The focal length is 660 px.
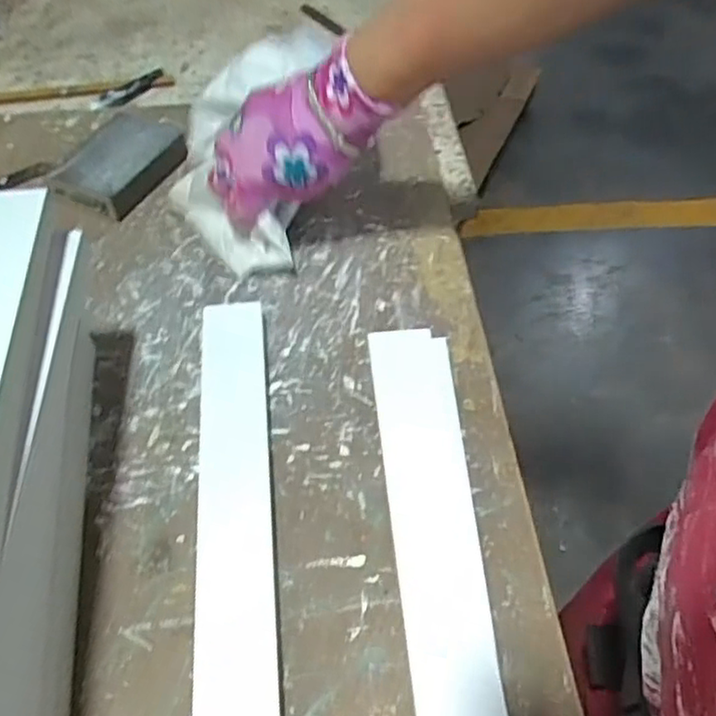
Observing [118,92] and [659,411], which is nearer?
[118,92]

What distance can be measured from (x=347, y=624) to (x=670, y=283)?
1.677 m

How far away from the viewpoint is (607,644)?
36.8 centimetres

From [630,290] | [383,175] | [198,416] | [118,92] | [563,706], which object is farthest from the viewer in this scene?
[630,290]

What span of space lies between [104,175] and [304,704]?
432 mm

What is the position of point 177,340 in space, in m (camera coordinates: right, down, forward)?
(-0.127, -0.013, 0.465)

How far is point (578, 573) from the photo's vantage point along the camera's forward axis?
51.79 inches

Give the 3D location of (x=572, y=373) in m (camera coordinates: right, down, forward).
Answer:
(0.515, 0.037, 1.583)

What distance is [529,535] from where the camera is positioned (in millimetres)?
375

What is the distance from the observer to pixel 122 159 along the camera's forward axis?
0.560m

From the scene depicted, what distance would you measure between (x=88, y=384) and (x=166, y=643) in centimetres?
18.0

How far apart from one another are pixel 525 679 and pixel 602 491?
1.153 meters

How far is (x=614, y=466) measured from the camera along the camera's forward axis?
4.644 ft

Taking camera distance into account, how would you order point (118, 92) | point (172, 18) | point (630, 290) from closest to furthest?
point (118, 92) < point (172, 18) < point (630, 290)

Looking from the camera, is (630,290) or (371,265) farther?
(630,290)

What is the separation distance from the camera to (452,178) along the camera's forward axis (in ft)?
1.980

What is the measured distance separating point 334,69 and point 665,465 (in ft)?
4.185

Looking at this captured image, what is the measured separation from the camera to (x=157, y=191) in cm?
56.9

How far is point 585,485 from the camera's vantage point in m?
1.397

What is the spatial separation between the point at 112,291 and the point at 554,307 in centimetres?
143.7

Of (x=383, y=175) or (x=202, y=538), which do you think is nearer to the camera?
(x=202, y=538)

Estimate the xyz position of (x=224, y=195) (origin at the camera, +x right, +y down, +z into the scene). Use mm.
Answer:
(-96, -117, 477)

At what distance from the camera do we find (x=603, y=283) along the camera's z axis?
178.4cm
